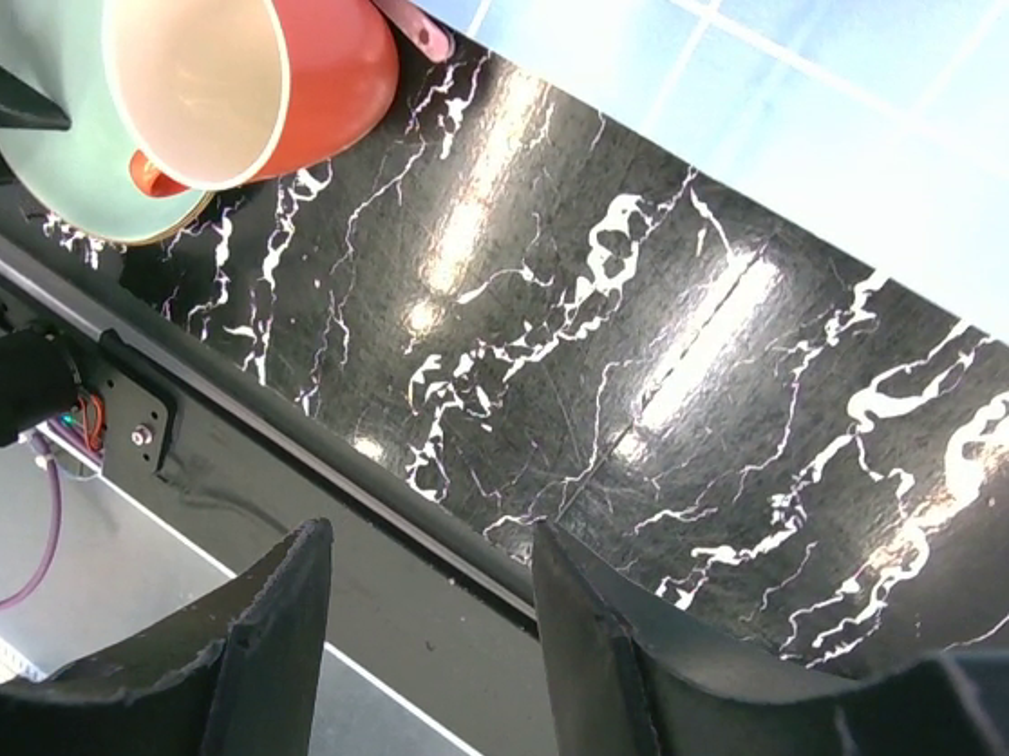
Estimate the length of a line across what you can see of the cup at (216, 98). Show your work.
Physical size ≈ 11.2 cm
Edges: (114, 98), (391, 98)
Size in pixels = 391 − 114 = 277 px
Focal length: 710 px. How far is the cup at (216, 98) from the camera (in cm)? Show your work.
Depth = focal length × physical size ÷ size in pixels = 710 × 11.2 ÷ 277 = 28.7 cm
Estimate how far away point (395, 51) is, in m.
0.308
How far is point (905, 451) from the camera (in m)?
0.295
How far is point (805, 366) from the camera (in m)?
0.297
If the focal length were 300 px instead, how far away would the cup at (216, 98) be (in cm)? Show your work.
Depth = focal length × physical size ÷ size in pixels = 300 × 11.2 ÷ 277 = 12.1 cm
